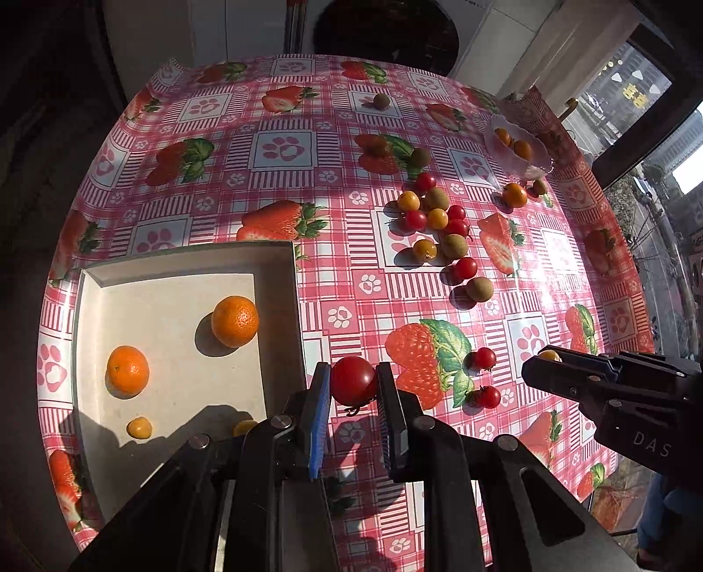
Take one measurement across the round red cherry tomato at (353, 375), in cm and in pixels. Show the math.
True size: about 2.3 cm
Endpoints: (353, 356), (353, 407)
Size in pixels = 407 - 356 = 51 px
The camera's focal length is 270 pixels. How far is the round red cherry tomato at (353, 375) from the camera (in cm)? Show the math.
Depth = focal length * true size / size in pixels = 270 * 2.3 / 51 = 12.2 cm
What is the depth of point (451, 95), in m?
0.399
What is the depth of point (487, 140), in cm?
33.2
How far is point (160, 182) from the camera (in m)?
0.232
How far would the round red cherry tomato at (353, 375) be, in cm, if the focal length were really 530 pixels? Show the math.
Depth = focal length * true size / size in pixels = 530 * 2.3 / 51 = 23.9 cm
